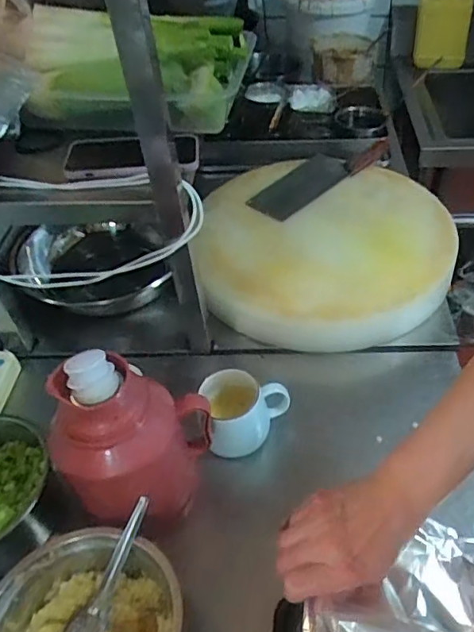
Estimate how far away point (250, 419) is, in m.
0.65
